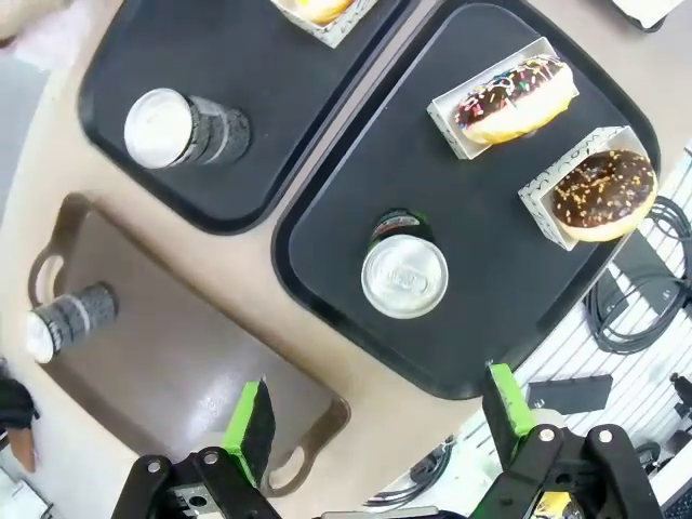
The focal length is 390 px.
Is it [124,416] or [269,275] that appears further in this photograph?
[124,416]

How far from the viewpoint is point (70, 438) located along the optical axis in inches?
66.91

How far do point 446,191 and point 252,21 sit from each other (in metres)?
0.231

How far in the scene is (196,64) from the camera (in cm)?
31.3

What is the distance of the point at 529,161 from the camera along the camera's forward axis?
306 millimetres

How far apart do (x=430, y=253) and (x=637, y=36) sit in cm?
31.9

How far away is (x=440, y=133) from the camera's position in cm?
31.0

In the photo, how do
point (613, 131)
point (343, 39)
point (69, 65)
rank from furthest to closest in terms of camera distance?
point (69, 65) → point (343, 39) → point (613, 131)

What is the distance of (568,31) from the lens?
0.873 feet

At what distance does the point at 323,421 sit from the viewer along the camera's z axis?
0.400 m

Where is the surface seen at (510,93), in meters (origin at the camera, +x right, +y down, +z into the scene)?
(0.102, -0.105, 0.211)

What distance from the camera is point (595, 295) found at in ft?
1.513

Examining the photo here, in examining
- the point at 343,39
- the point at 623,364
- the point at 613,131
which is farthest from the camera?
the point at 623,364

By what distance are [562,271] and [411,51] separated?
241 mm

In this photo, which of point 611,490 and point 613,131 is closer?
point 611,490

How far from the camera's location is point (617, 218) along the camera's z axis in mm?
223

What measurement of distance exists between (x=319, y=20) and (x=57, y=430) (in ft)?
8.219

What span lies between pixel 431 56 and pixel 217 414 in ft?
1.424

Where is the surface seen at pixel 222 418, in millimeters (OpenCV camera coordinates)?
(-145, 182, 422)

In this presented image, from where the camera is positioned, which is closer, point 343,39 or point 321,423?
point 343,39

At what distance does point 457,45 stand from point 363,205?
163 millimetres

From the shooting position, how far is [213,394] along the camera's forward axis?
41.2 centimetres

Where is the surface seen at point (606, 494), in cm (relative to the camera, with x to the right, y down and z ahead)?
(6.5, 5.7, 7.0)
